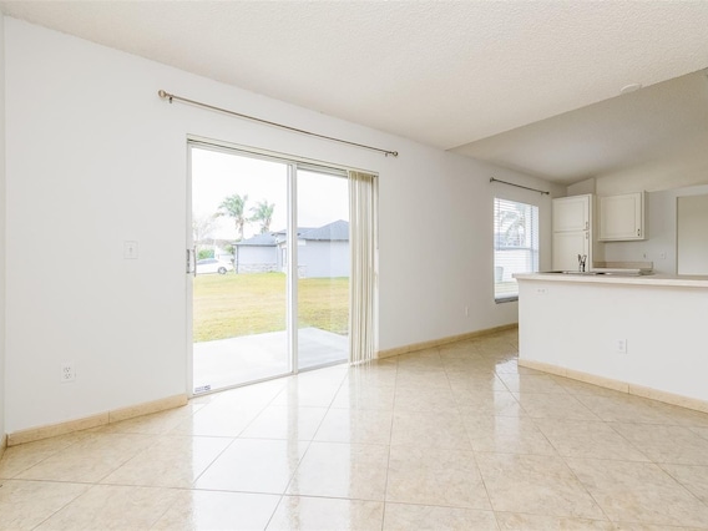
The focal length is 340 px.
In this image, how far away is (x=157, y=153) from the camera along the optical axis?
262 centimetres

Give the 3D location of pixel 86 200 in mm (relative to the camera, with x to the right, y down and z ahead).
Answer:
(-1780, -438, 2366)

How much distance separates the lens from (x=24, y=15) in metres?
2.13

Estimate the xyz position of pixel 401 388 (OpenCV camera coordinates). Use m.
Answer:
(0.43, 1.09, 3.00)

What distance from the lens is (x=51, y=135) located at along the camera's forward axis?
2.26 metres

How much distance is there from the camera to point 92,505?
5.29 ft

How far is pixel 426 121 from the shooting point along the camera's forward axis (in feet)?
11.8

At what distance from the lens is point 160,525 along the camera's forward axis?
4.83 feet

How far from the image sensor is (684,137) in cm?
438

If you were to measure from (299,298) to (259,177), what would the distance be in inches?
48.2

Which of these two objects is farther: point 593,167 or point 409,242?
point 593,167

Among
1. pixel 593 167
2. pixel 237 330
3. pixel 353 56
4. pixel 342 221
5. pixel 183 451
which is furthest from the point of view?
pixel 593 167

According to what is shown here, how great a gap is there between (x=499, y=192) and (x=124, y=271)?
504cm

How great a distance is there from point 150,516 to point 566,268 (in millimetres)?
6728

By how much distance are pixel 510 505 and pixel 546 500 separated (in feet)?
0.59

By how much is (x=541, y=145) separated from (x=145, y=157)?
4678mm

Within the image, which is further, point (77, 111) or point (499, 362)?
point (499, 362)

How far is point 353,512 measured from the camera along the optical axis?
59.1 inches

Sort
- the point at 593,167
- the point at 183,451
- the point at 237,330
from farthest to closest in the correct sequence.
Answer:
the point at 593,167 > the point at 237,330 > the point at 183,451

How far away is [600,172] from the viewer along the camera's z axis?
5955mm

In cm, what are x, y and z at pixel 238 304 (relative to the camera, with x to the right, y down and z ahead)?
(-104, 36, 315)

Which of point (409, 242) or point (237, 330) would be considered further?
point (409, 242)

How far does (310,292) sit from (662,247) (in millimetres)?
6414
